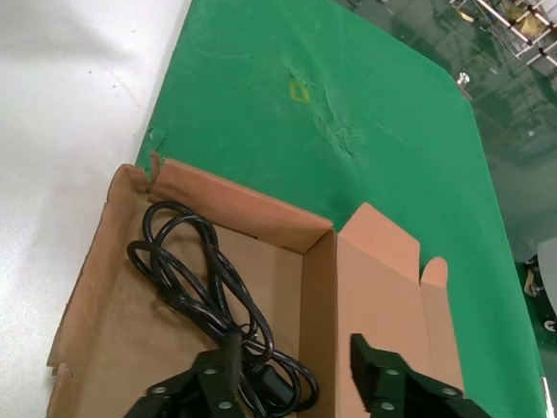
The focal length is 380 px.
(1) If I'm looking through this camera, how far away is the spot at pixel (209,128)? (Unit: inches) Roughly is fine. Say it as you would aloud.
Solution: seventeen inches
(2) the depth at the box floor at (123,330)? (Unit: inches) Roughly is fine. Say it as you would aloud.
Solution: eleven inches
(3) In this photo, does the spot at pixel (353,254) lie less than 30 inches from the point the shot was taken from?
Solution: yep
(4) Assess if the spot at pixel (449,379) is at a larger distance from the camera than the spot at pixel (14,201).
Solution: yep
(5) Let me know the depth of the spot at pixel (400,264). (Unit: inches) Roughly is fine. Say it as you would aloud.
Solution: eighteen inches
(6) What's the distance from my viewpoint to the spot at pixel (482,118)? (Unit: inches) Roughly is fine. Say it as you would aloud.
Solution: one hundred seventeen inches
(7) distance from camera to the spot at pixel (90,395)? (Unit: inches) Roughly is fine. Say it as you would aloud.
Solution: ten inches
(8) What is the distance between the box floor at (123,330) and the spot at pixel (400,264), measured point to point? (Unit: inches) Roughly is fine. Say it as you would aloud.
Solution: twelve inches
